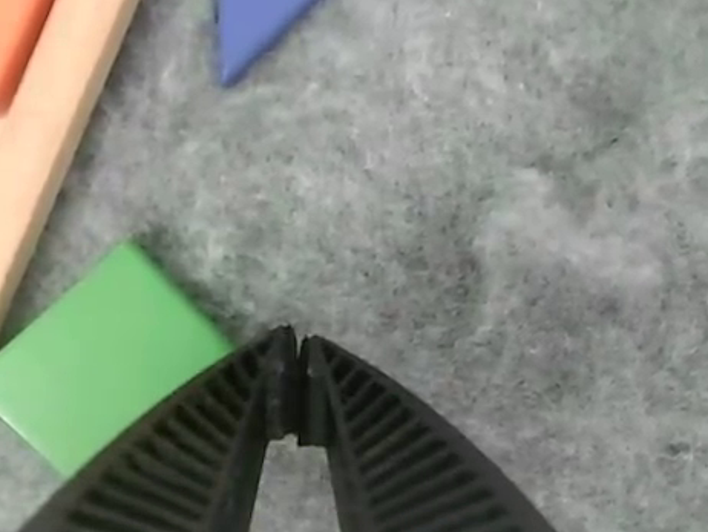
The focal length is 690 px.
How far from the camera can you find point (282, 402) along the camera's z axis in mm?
111

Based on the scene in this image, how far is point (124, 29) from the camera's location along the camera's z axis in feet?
0.395

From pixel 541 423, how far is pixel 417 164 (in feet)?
0.185

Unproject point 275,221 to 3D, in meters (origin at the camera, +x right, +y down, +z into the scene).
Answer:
(-0.015, -0.008, 0.129)

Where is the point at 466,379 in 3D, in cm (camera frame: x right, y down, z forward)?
(2.2, 2.2, 13.7)

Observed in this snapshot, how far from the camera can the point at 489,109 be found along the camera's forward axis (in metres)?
0.134

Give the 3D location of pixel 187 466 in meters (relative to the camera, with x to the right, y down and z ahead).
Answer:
(-0.022, 0.027, 0.093)

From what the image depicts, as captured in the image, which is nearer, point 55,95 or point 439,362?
point 55,95

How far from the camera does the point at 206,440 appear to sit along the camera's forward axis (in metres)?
0.100

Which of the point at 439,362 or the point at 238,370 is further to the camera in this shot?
the point at 439,362

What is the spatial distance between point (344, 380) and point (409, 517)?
1.17 inches

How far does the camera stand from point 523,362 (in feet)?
0.454

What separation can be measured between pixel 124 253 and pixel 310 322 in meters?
0.037

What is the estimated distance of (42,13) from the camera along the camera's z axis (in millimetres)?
113

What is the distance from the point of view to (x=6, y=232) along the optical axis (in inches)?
4.52

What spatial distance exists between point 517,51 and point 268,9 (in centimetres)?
4.9

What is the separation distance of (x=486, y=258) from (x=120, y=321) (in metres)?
0.068

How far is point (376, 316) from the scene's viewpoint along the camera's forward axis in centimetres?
13.3

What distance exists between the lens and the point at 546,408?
5.51 inches

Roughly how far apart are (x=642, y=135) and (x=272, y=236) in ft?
0.247
